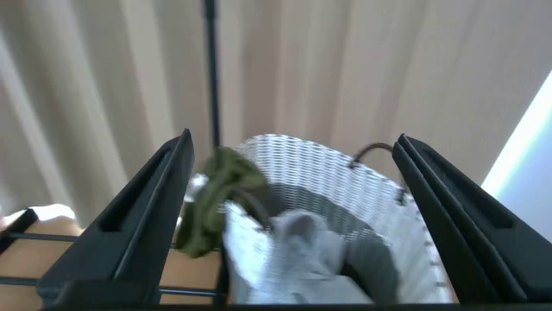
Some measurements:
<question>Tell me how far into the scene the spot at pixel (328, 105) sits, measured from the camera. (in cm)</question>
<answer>72.2cm</answer>
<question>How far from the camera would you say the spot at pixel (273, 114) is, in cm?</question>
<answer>73.2cm</answer>
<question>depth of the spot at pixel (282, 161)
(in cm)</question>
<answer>70.6cm</answer>
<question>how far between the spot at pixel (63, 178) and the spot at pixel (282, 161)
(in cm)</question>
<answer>64.1cm</answer>
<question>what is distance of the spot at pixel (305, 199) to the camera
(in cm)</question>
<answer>76.1cm</answer>
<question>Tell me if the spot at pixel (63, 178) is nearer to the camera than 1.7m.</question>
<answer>yes</answer>
